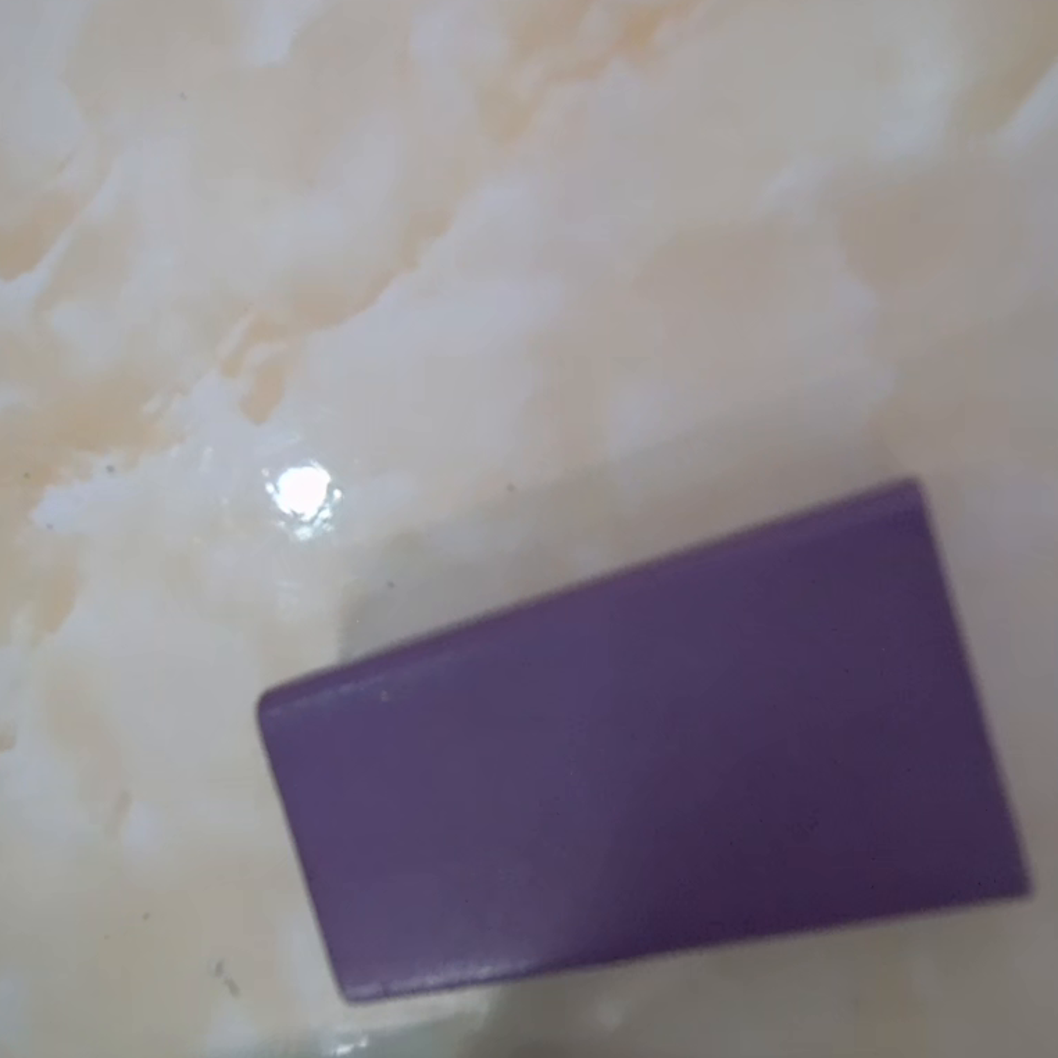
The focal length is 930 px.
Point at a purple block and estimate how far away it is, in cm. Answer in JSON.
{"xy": [646, 749], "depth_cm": 7.5}
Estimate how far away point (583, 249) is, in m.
0.09
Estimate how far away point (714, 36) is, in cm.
7.9
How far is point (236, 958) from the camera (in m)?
0.11
